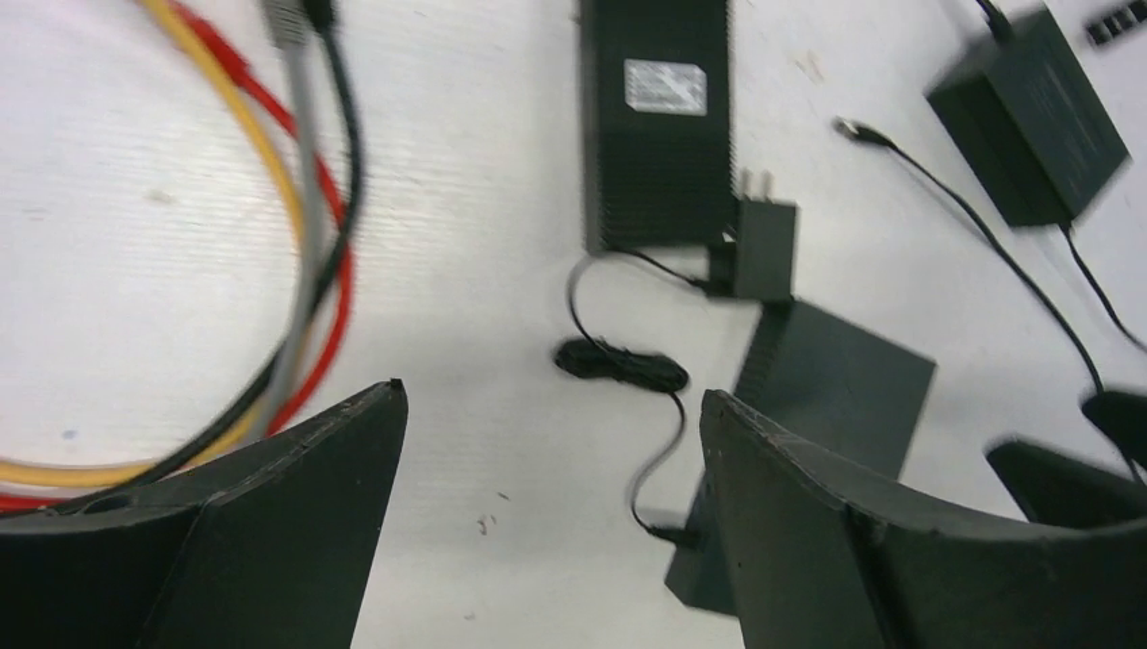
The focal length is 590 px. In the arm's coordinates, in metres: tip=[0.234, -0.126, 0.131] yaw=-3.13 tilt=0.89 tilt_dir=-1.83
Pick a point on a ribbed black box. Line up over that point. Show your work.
Ribbed black box: at (655, 41)
Spot straight below the gripper: (478, 358)
Gap right in the picture ≈ 0.073 m
Gap up in the picture ≈ 0.139 m
Picture right, in the arm's axes = (cos(yaw), sin(yaw)) = (cos(-3.13), sin(-3.13)) = (-1.000, -0.012)
Picture up, in the arm's axes = (-sin(yaw), cos(yaw)) = (0.012, -1.000)
Move = gap right × picture right + gap up × picture up = 0.073 × (-1.000, -0.012) + 0.139 × (0.012, -1.000) = (-0.071, -0.140) m
Target = tip + move = (0.234, -0.126) + (-0.071, -0.140) = (0.163, -0.266) m
Length of the move = √((-0.071)² + (-0.140)²) = 0.157 m
Lined up to begin with (within 0.02 m)? 0.157 ≥ 0.02, so no
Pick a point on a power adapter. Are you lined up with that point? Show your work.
Power adapter: at (1013, 100)
Spot straight below the gripper: (478, 358)
Gap right in the picture ≈ 0.269 m
Gap up in the picture ≈ 0.131 m
Picture right, in the arm's axes = (cos(yaw), sin(yaw)) = (cos(-3.13), sin(-3.13)) = (-1.000, -0.012)
Picture up, in the arm's axes = (-sin(yaw), cos(yaw)) = (0.012, -1.000)
Move = gap right × picture right + gap up × picture up = 0.269 × (-1.000, -0.012) + 0.131 × (0.012, -1.000) = (-0.267, -0.134) m
Target = tip + move = (0.234, -0.126) + (-0.267, -0.134) = (-0.033, -0.260) m
Length of the move = √((-0.267)² + (-0.134)²) = 0.299 m
Lined up (within 0.02 m)? 0.299 ≥ 0.02, so no
